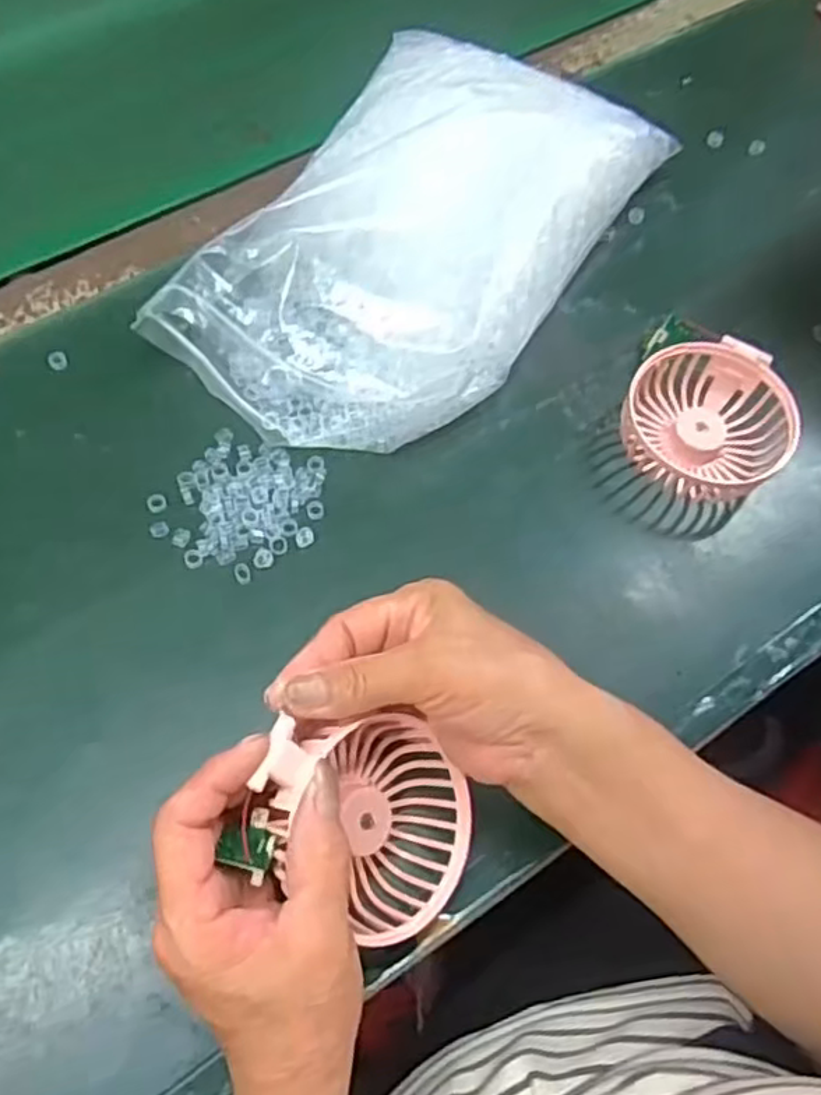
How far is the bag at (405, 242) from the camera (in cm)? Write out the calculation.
Edges: (588, 89), (262, 439)
Actual size ≈ 27.4 cm
Apparent size = √((588 - 262)² + (439 - 89)²) = 478 px
Focal length ≈ 820 px
Distance from the camera = focal length × actual size / apparent size = 820 × 27.4 / 478 = 47.0 cm
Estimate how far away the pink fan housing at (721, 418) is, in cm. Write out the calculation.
Edges: (619, 418), (801, 419)
Actual size ≈ 10.0 cm
Apparent size = √((801 - 619)² + (419 - 418)²) = 182 px
Distance from the camera = focal length × actual size / apparent size = 820 × 10.0 / 182 = 45.1 cm
